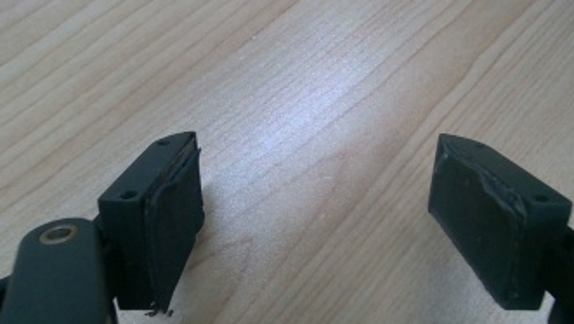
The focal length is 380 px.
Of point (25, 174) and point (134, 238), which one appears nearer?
point (134, 238)

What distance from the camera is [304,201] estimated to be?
114 millimetres

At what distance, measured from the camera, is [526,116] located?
130mm

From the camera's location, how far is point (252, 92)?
129mm

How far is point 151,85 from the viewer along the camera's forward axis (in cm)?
12.8

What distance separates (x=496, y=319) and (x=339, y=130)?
0.235ft

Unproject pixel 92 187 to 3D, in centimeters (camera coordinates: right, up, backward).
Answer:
(-5.8, -0.8, -11.2)

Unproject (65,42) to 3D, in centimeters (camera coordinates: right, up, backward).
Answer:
(-7.8, 4.2, -13.3)

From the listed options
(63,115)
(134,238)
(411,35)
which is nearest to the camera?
(134,238)

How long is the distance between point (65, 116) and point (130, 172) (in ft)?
0.199

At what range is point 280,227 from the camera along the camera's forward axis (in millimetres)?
111

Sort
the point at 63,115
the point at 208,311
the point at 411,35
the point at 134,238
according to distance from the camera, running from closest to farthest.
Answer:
the point at 134,238 < the point at 208,311 < the point at 63,115 < the point at 411,35

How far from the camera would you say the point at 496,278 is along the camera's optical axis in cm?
7.1

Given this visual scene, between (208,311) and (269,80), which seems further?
(269,80)

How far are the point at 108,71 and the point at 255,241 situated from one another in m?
0.077

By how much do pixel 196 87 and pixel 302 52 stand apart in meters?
0.040

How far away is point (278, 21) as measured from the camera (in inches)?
5.58

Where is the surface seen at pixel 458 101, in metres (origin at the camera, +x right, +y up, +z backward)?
(0.061, 0.021, -0.132)

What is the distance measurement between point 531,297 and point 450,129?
7.1 centimetres

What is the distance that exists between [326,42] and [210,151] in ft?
0.196

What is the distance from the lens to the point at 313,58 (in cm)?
13.6

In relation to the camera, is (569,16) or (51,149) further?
(569,16)

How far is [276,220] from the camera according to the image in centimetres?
11.1
